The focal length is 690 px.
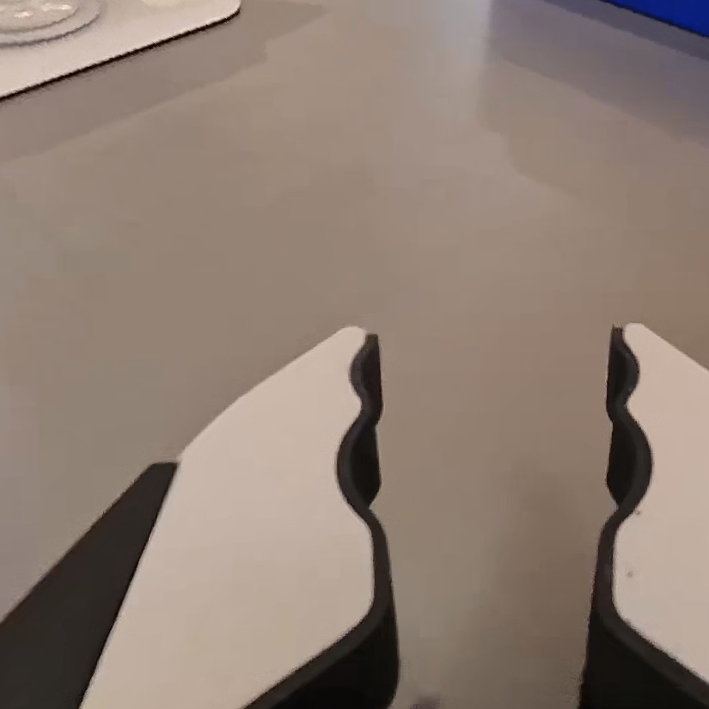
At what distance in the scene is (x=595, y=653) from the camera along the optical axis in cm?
7.0

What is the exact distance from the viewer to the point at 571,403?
0.239 metres

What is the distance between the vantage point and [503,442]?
232mm

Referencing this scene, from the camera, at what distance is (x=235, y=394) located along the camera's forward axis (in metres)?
0.265

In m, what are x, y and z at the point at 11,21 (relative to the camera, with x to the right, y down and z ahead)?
(-0.201, -0.205, 0.496)

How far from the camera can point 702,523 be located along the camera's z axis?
74mm

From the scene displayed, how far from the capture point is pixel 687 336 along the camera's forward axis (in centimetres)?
25.3

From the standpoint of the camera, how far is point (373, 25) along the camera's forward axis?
478 millimetres

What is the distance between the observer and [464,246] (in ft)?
1.009

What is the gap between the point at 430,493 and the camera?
0.222 m
